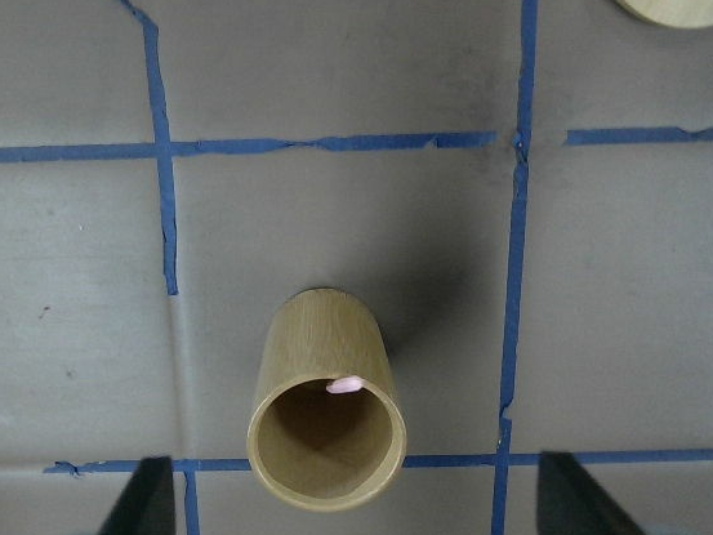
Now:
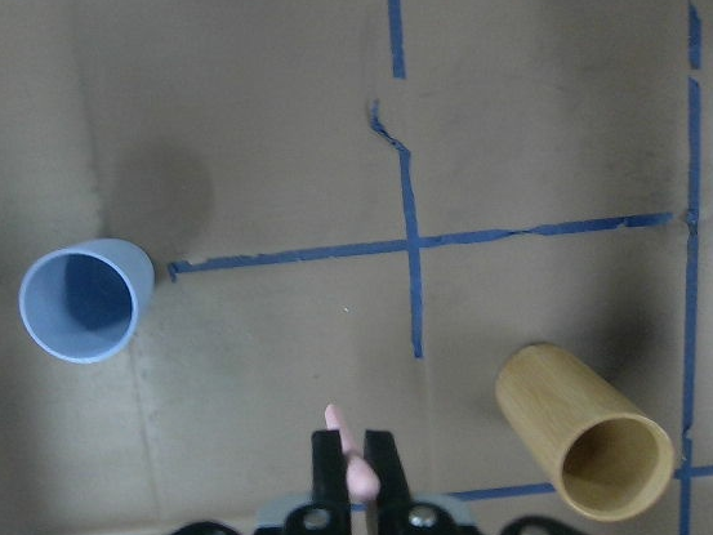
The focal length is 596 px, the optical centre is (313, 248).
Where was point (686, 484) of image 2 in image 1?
[503, 472]
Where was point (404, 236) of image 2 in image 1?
[152, 139]
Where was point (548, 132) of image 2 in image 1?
[335, 12]
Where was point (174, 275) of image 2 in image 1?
out of view
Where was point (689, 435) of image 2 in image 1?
[507, 414]
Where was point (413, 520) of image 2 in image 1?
on the gripper
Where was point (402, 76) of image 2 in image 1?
out of view
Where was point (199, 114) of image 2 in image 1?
out of view
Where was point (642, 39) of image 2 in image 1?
out of view
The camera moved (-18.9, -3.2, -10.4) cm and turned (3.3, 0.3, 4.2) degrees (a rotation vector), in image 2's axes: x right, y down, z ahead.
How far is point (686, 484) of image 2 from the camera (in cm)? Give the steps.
Same point in image 1: (503, 472)
Lens distortion: small
Corrected for the turn = (503, 472) rotated by (-3.3, -0.3, -4.2) degrees = (521, 497)
Parallax in x = 521 - 686 = -165 px
Pixels from centre = 521 - 313 = 208 px
Depth = (focal length * move right - pixels from centre * move ahead) / parallax = (596 * (-18.9) - 208 * (-10.4)) / (-165) = (-11264.4 - (-2163.2)) / (-165) = -9101.2 / (-165) = 55.2 cm
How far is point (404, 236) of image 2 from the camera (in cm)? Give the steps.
Same point in image 1: (152, 139)
Lens distortion: small
Corrected for the turn = (152, 139) rotated by (-3.3, -0.3, -4.2) degrees = (144, 186)
Parallax in x = 144 - 404 = -260 px
Pixels from centre = 144 - 313 = -169 px
Depth = (focal length * move right - pixels from centre * move ahead) / parallax = (596 * (-18.9) - (-169) * (-10.4)) / (-260) = (-11264.4 - 1757.6) / (-260) = -13022 / (-260) = 50.1 cm
